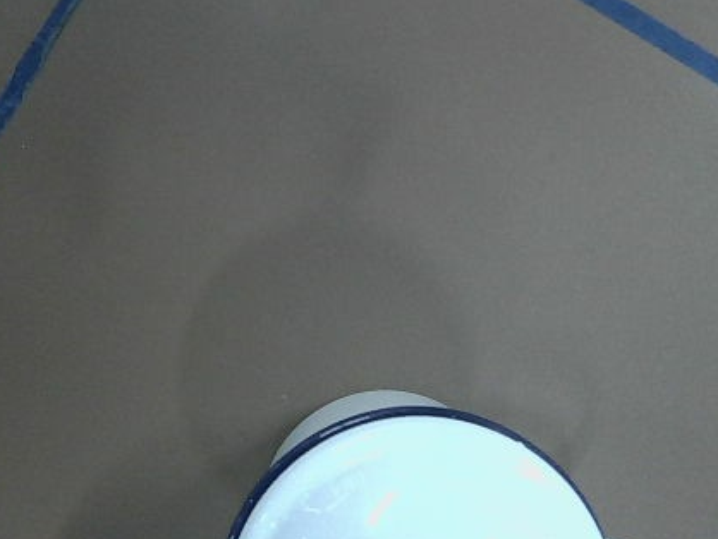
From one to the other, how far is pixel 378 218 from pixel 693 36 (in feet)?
0.48

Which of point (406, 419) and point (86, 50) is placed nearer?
point (406, 419)

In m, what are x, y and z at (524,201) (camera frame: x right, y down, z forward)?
(0.066, -0.027, 0.326)

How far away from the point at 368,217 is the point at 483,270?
0.05m

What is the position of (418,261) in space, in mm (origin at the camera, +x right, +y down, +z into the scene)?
(24, -3, 322)

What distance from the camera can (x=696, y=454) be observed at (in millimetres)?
326

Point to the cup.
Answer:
[351, 409]

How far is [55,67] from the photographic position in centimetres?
31.8

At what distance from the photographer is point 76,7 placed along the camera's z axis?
1.048ft

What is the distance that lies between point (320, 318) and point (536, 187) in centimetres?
10.1

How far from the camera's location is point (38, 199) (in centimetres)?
31.5

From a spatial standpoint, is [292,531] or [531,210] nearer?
[292,531]

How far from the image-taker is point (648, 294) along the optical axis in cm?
32.7

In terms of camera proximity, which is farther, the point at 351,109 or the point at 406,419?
the point at 351,109

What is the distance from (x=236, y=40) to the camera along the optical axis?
12.70 inches

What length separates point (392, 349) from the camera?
0.32 meters

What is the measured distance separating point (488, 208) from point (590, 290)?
0.05m

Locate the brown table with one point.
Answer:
(327, 119)

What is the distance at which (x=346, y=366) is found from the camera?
0.32m
